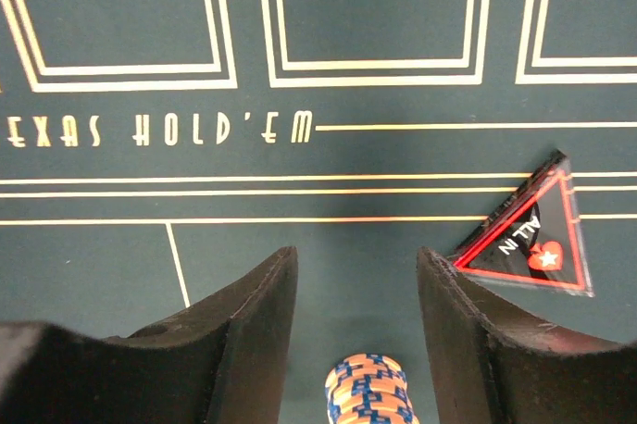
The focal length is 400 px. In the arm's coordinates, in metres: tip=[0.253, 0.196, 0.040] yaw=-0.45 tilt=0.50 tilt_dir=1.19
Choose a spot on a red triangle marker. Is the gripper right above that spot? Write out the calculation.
Red triangle marker: at (523, 250)
Where the gripper would land: (358, 244)
Offset right in the picture ≈ 0.072 m
Offset up in the picture ≈ -0.003 m
Picture right, in the arm's axes = (cos(yaw), sin(yaw)) = (cos(-0.45), sin(-0.45)) = (0.900, -0.435)
Picture up, in the arm's axes = (-sin(yaw), cos(yaw)) = (0.435, 0.900)
Move = offset right × picture right + offset up × picture up = 0.072 × (0.900, -0.435) + (-0.003) × (0.435, 0.900) = (0.063, -0.034) m
New position = tip + move = (0.253, 0.196) + (0.063, -0.034) = (0.316, 0.162) m
Distance to move = √(0.063² + (-0.034)²) = 0.072 m
Lined up (within 0.02 m)? 0.072 ≥ 0.02, so no
